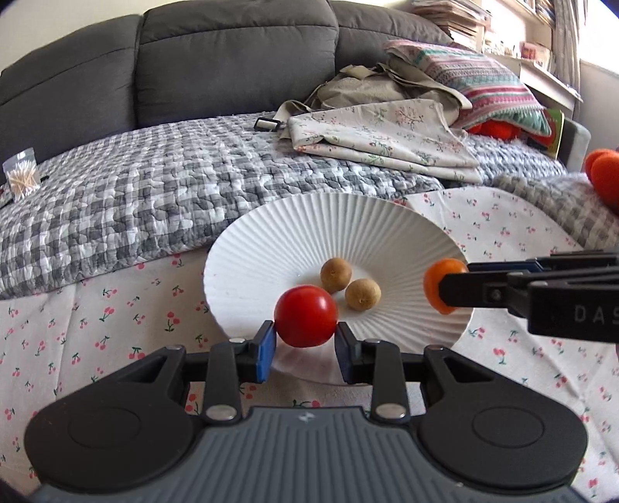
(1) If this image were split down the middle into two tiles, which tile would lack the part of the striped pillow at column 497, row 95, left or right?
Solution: left
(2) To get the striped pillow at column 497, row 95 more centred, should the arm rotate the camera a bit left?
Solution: no
